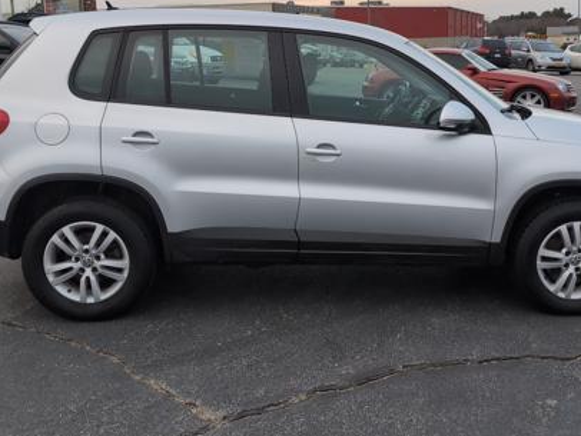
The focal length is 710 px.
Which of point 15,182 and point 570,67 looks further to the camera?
point 570,67

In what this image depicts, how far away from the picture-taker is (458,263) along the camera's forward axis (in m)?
4.12

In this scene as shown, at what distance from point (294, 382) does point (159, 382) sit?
0.65 m

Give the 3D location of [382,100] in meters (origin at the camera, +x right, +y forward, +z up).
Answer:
(0.53, 4.03, 0.67)

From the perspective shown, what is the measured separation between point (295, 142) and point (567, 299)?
1859 millimetres

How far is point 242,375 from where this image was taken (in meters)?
3.61

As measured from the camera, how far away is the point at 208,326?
4200 mm

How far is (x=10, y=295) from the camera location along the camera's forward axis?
4779 millimetres

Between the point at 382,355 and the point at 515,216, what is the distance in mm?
1125

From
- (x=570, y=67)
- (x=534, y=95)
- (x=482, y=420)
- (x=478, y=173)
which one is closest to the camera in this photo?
(x=482, y=420)

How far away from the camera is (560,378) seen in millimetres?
3472

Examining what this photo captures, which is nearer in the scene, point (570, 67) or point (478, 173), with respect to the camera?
point (478, 173)

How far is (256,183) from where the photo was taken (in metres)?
4.00

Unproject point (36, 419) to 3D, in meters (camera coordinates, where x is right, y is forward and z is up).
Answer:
(-1.10, 3.27, -0.88)

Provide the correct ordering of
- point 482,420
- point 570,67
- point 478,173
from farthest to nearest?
1. point 570,67
2. point 478,173
3. point 482,420

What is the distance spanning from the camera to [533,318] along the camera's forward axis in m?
4.19

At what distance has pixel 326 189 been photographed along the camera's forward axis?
3.99 metres

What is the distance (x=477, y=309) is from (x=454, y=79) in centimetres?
141

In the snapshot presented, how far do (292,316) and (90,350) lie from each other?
1.14m

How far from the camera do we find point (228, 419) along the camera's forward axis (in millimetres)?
3215

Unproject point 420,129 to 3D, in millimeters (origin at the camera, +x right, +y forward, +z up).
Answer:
(734, 3980, 503)

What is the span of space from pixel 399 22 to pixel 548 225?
63.9 meters

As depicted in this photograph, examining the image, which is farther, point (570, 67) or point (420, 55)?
point (570, 67)
